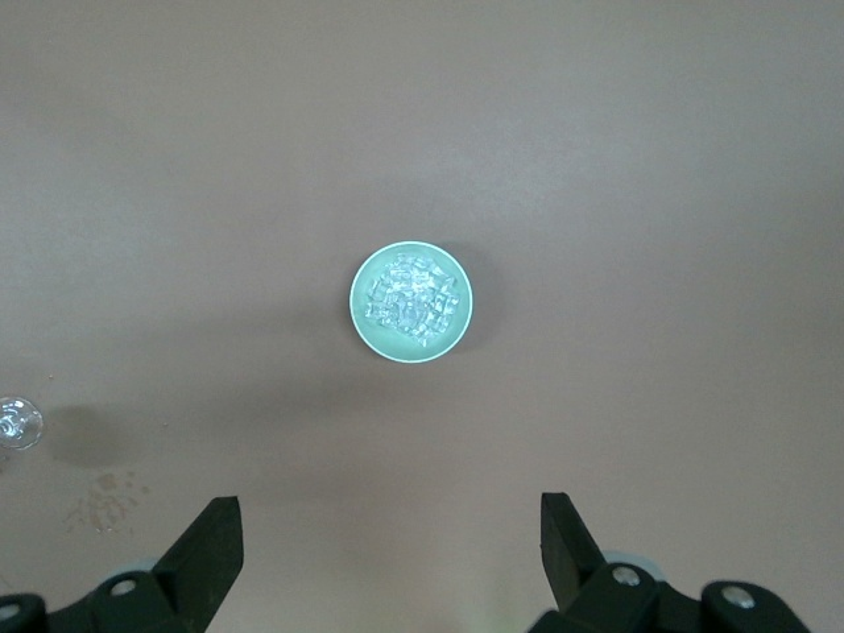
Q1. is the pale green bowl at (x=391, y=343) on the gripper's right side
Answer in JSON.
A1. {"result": false}

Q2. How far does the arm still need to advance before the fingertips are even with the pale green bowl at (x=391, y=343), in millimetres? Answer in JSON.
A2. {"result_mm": 426}

